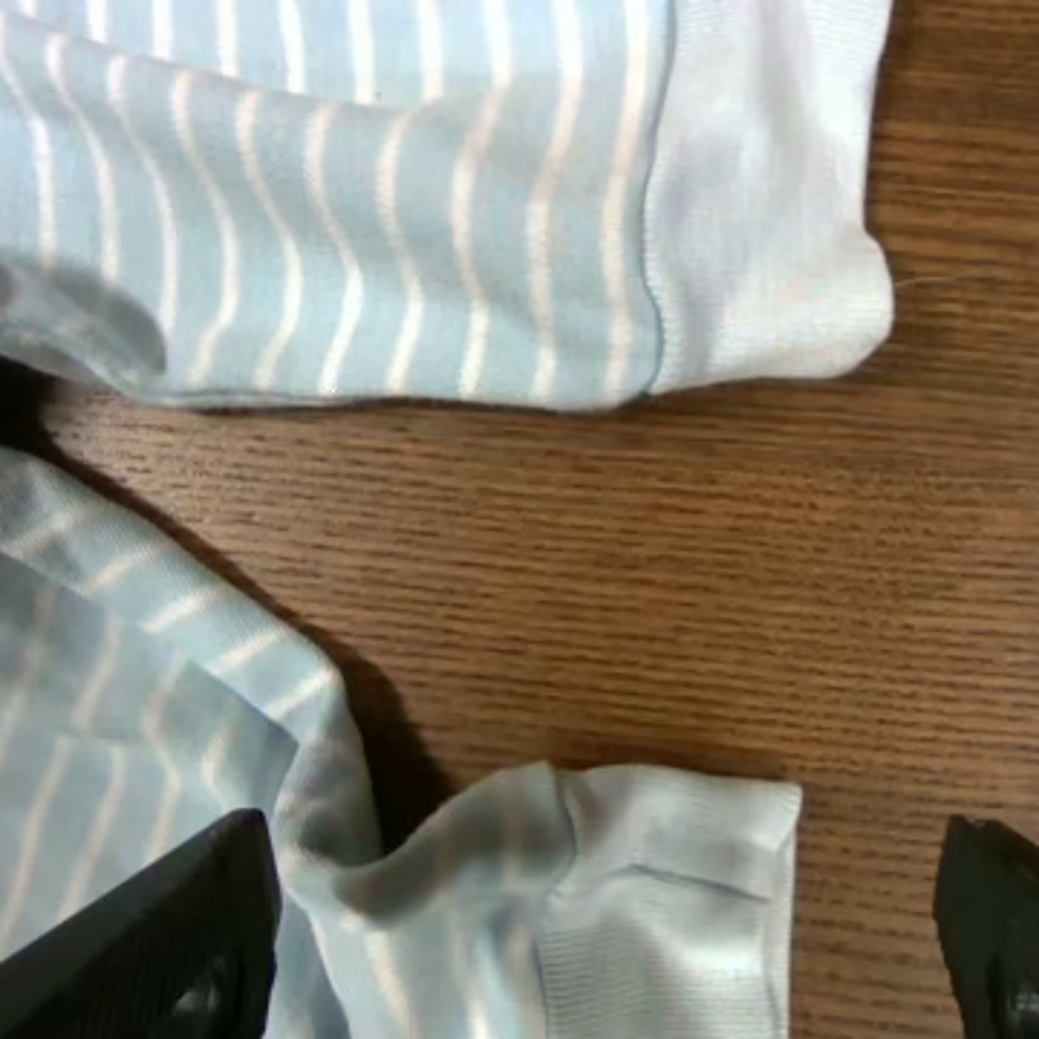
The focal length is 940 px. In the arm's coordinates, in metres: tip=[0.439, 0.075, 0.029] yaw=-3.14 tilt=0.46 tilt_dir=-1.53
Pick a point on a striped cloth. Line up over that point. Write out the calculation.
Striped cloth: pixel (287, 200)
Going straight down, the gripper lands at: (635, 770)
Gap right in the picture: about -0.051 m
Gap up in the picture: about 0.082 m
Picture right, in the arm's axes = (cos(yaw), sin(yaw)) = (cos(-3.14), sin(-3.14)) = (-1.000, -0.002)
Picture up, in the arm's axes = (-sin(yaw), cos(yaw)) = (0.002, -1.000)
Move = gap right * picture right + gap up * picture up = -0.051 * (-1.000, -0.002) + 0.082 * (0.002, -1.000) = (0.051, -0.082) m
New position = tip + move = (0.439, 0.075) + (0.051, -0.082) = (0.490, -0.007) m
Length of the move = sqrt(0.051^2 + (-0.082)^2) = 0.097 m
Lined up before moving (within 0.02 m)? 0.097 >= 0.02, so no
